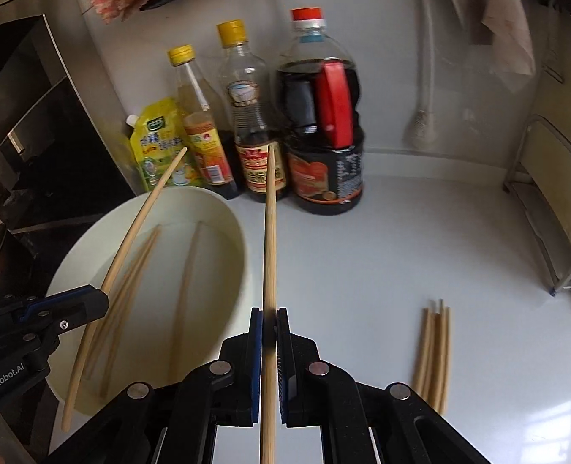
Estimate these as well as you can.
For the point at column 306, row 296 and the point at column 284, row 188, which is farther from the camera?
point at column 284, row 188

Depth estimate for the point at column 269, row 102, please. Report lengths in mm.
284

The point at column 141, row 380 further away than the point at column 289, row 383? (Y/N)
Y.

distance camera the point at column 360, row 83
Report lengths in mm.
301

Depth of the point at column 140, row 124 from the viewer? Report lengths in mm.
366

